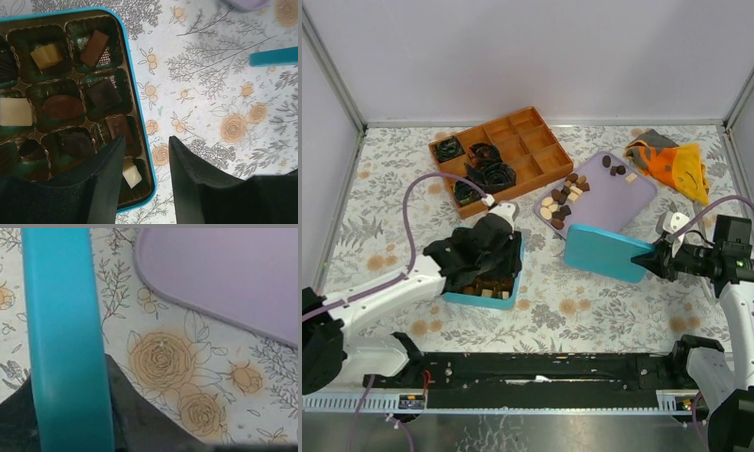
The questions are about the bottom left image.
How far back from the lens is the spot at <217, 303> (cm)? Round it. 34 centimeters.
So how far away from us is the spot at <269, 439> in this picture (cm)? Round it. I'd estimate 32 centimeters.
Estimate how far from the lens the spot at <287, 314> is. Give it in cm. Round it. Roughly 34 centimeters.
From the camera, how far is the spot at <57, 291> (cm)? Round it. Somewhere near 8 centimeters.
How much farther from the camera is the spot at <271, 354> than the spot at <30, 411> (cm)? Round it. 24 centimeters, approximately.
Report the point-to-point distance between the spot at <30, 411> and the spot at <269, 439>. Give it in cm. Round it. 25 centimeters
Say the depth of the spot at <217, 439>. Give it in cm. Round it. Roughly 31 centimeters.
